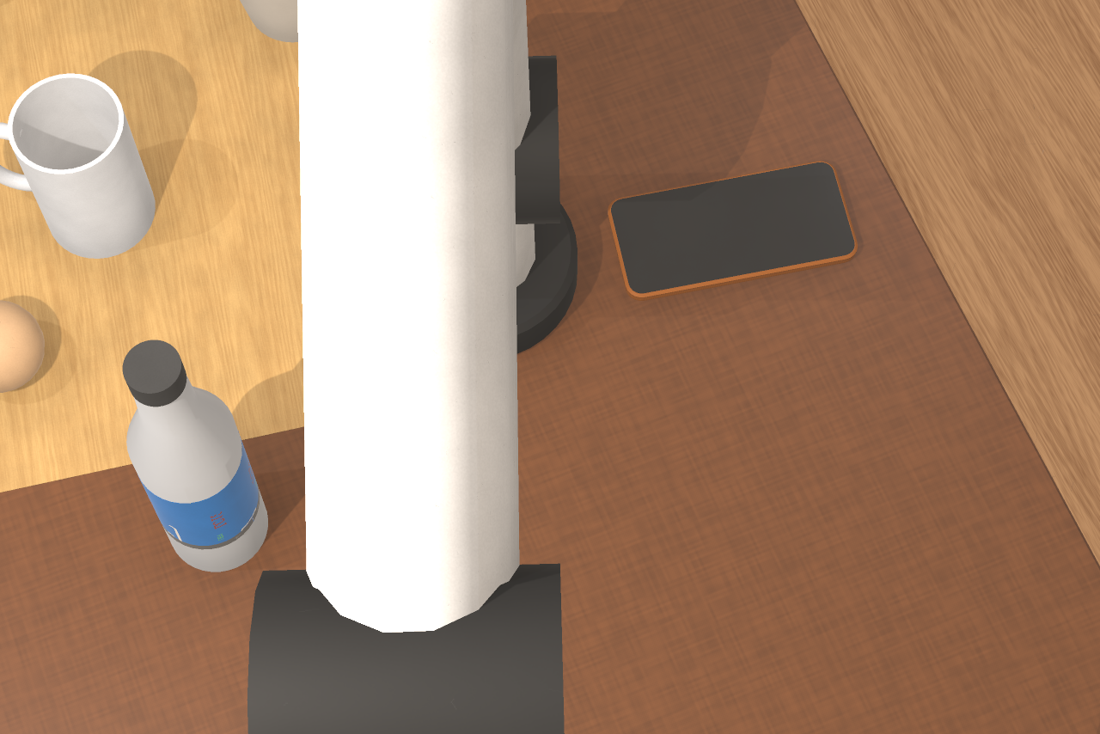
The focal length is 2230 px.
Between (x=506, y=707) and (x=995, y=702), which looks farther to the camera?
(x=995, y=702)

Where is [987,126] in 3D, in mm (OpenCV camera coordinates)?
(491, -269, 2498)

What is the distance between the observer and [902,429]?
4.475ft

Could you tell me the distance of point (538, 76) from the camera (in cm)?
122.4

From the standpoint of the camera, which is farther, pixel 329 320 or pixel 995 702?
pixel 995 702

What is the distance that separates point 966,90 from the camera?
2.518 metres

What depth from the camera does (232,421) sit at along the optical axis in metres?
1.217

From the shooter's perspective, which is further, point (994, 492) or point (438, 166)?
point (994, 492)

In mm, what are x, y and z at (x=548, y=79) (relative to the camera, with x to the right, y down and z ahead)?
(-1, -157, 1221)

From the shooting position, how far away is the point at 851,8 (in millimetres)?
2565

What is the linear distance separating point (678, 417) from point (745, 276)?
0.103 m

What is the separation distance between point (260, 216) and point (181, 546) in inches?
9.47

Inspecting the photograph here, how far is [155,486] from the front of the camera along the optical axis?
3.975 ft

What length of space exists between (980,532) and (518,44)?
442 millimetres

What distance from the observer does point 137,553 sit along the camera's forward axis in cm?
133.6

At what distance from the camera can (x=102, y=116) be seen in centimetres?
138.3

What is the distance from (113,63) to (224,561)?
368 mm

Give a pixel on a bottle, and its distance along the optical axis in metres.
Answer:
(192, 462), 1.193 metres
